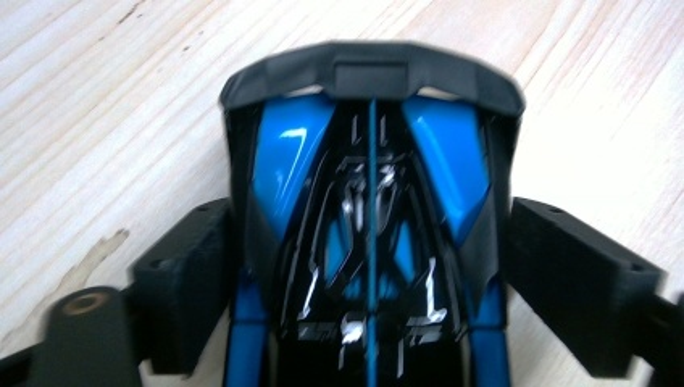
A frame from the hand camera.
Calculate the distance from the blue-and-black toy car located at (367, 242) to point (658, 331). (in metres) 0.050
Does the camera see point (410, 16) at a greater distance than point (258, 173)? Yes
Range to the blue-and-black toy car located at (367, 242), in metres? 0.071
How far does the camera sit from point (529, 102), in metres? 0.115
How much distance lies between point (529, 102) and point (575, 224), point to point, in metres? 0.057
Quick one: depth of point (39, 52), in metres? 0.122
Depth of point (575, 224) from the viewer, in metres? 0.074
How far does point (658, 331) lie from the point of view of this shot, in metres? 0.057
